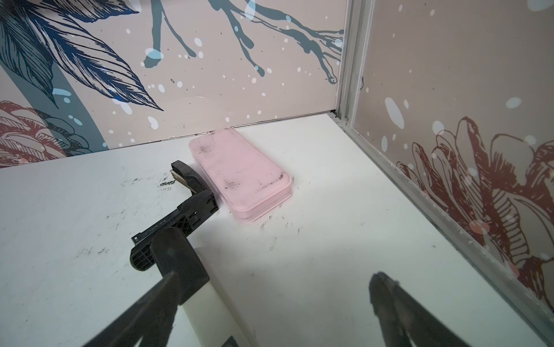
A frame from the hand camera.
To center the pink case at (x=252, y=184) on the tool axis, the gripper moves 1.1 inches to the left and 1.6 inches down.
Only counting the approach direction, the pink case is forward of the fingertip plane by 6.2 inches.
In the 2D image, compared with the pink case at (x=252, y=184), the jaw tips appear lower.
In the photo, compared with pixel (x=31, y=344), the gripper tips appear higher.
